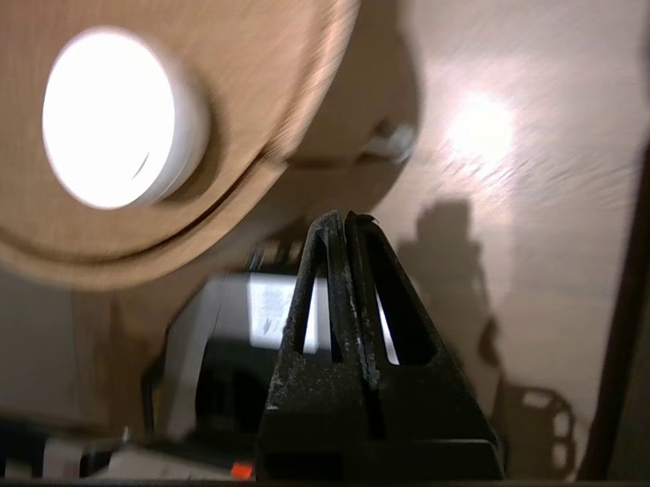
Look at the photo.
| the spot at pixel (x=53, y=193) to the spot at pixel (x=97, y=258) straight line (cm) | 5.9 |
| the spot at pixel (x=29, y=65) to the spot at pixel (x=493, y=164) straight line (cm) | 66.4 |
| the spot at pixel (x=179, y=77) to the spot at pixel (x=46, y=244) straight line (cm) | 17.7 |
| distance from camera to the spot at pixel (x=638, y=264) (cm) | 72.1 |
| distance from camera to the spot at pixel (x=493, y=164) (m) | 0.742 |
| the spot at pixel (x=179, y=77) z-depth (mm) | 214 |
